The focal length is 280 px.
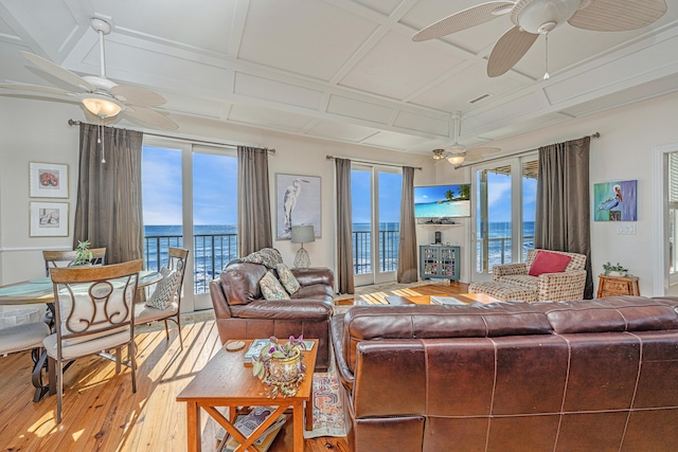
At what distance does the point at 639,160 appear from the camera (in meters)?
3.35

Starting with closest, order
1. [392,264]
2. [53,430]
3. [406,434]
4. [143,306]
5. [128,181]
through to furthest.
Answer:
[406,434] < [53,430] < [143,306] < [128,181] < [392,264]

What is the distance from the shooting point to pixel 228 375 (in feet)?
4.78

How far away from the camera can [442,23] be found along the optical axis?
1602 mm

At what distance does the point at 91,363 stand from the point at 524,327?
136 inches

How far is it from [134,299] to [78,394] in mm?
796

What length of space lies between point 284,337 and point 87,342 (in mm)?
1396

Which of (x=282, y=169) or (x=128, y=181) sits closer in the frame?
(x=128, y=181)

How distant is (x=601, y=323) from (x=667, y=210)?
3.53 meters

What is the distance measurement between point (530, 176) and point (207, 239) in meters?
5.27

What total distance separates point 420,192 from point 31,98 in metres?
5.61

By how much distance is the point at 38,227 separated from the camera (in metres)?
3.06

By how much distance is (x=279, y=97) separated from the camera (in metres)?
3.27

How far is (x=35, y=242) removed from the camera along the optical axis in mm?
3066

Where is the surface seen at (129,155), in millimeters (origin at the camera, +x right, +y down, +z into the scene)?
(-2544, -863, 3371)

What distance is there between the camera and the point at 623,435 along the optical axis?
111 cm

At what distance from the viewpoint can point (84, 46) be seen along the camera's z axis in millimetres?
2418

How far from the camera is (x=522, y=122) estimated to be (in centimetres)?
386

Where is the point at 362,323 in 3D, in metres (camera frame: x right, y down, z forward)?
(0.10, 0.39, 1.12)

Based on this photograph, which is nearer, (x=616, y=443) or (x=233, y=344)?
(x=616, y=443)

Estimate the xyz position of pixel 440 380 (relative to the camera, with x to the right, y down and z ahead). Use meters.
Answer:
(0.38, 0.58, 1.04)

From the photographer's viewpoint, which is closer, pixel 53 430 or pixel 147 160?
pixel 53 430

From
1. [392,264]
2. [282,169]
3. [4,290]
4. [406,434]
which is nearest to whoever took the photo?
[406,434]
